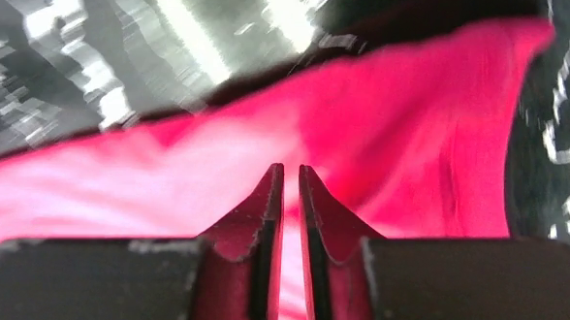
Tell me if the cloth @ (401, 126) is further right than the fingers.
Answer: Yes
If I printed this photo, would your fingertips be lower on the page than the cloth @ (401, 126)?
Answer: Yes
